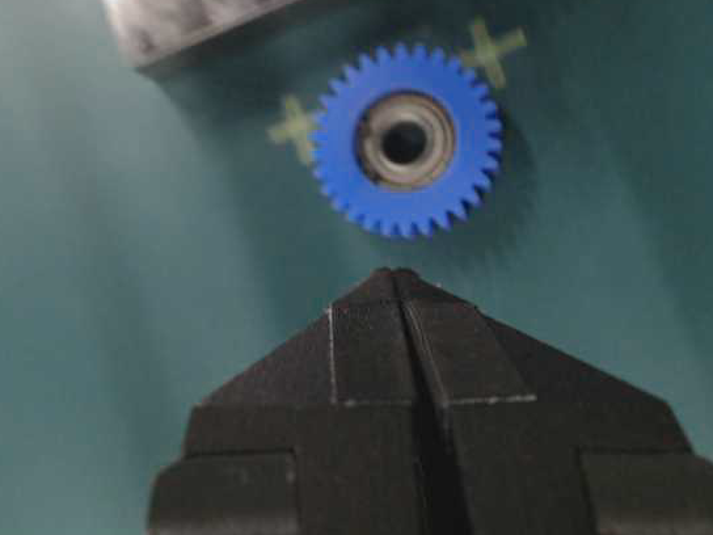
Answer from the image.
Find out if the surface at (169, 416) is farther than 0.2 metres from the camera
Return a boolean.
True
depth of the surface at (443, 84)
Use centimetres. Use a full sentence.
Measured from the camera, the surface at (443, 84) is 28.2 centimetres away.
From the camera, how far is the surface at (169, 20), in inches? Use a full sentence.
In this image, the depth of the surface at (169, 20) is roughly 11.7 inches.
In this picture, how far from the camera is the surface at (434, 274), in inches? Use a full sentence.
The z-distance from the camera to the surface at (434, 274) is 11.7 inches.
